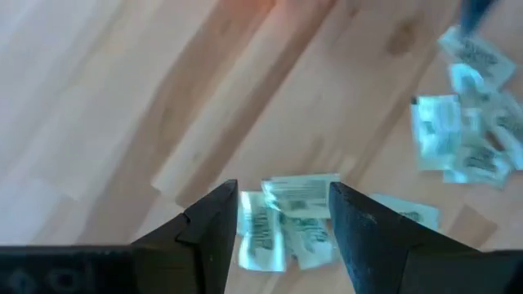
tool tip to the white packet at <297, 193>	107 mm
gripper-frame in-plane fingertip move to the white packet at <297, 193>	right by 17 mm, down by 50 mm
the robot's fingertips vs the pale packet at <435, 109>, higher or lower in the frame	lower
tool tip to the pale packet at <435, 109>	184 mm
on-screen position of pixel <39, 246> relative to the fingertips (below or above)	below
